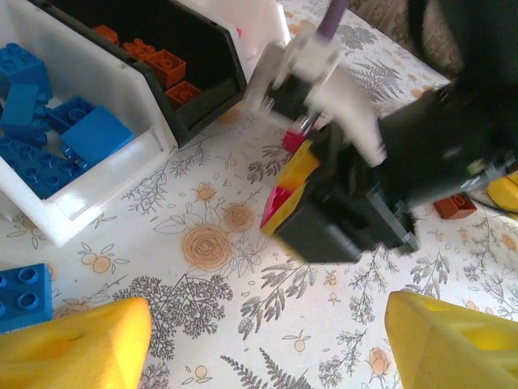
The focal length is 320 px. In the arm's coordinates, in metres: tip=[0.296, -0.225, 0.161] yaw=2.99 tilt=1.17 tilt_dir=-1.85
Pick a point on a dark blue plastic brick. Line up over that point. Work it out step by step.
Dark blue plastic brick: pixel (24, 123)
Going straight down, the gripper lands at: (206, 388)
Error right in the picture ≈ -0.161 m
Error up in the picture ≈ 0.162 m
Picture right, in the arm's axes = (cos(yaw), sin(yaw)) = (cos(2.99), sin(2.99)) = (-0.989, 0.151)
Picture up, in the arm's axes = (-sin(yaw), cos(yaw)) = (-0.151, -0.989)
Move = error right × picture right + error up × picture up = -0.161 × (-0.989, 0.151) + 0.162 × (-0.151, -0.989) = (0.135, -0.185) m
Target = tip + move = (0.296, -0.225) + (0.135, -0.185) = (0.431, -0.410) m
Distance to move = √(0.135² + (-0.185)²) = 0.229 m
Already lined up (within 0.02 m)? 0.229 ≥ 0.02, so no
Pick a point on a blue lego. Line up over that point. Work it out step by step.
Blue lego: pixel (22, 68)
Going straight down, the gripper lands at: (206, 388)
Error right in the picture ≈ -0.182 m
Error up in the picture ≈ 0.214 m
Picture right, in the arm's axes = (cos(yaw), sin(yaw)) = (cos(2.99), sin(2.99)) = (-0.989, 0.151)
Picture up, in the arm's axes = (-sin(yaw), cos(yaw)) = (-0.151, -0.989)
Move = error right × picture right + error up × picture up = -0.182 × (-0.989, 0.151) + 0.214 × (-0.151, -0.989) = (0.148, -0.239) m
Target = tip + move = (0.296, -0.225) + (0.148, -0.239) = (0.444, -0.464) m
Distance to move = √(0.148² + (-0.239)²) = 0.281 m
Already lined up (within 0.02 m)? 0.281 ≥ 0.02, so no
